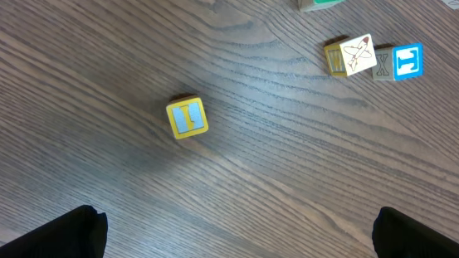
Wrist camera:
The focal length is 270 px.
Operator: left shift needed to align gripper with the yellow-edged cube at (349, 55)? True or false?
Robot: false
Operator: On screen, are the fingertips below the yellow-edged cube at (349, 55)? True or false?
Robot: true
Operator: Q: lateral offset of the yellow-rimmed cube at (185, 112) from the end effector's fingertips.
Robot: left by 1.4 inches
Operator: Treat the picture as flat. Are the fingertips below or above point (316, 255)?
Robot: above
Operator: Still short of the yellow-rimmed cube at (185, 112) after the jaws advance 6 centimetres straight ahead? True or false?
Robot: true
